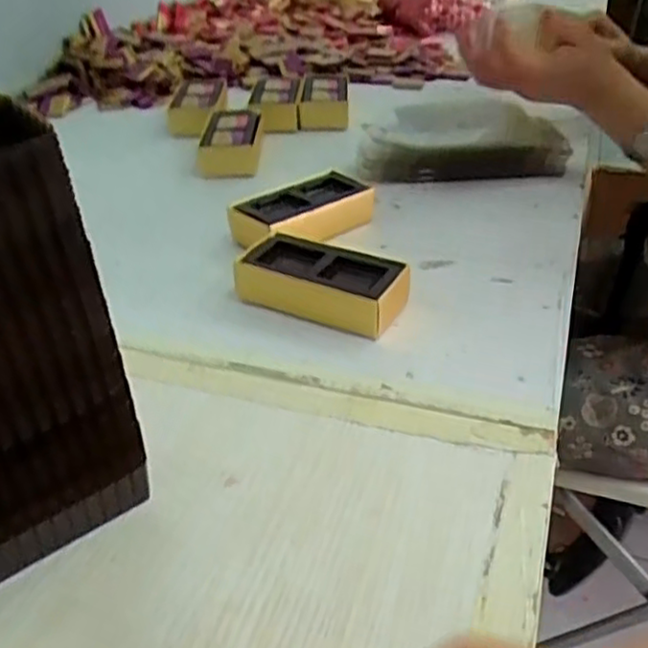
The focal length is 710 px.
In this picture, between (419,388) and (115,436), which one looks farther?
(419,388)

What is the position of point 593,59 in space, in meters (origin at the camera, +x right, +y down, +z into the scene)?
(0.233, -0.228, 0.611)

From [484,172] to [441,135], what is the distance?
2.18 inches

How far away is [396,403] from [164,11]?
0.976 meters

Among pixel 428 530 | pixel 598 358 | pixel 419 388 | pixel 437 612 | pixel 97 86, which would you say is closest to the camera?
pixel 437 612

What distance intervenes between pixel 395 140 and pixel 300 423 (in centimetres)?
33.6

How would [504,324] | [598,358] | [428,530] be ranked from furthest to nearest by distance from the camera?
[598,358]
[504,324]
[428,530]

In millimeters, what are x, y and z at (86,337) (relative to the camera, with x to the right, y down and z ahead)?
(-99, 6, 300)

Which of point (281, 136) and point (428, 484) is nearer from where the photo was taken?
point (428, 484)

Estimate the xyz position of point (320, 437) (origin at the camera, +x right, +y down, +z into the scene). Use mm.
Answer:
(-2, 65, 401)

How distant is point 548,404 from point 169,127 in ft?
1.863

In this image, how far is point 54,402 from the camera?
30.3cm

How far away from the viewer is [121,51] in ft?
3.269

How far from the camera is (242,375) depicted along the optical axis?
453 millimetres

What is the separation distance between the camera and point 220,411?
0.428m

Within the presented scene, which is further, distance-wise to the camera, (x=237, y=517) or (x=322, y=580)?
(x=237, y=517)

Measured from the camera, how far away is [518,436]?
1.305 ft

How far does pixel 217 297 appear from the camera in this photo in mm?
531

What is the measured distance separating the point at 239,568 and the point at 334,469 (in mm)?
75

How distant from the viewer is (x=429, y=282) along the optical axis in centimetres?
54.2

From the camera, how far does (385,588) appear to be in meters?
0.317

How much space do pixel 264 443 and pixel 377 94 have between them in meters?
0.674

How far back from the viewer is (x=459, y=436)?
15.74 inches
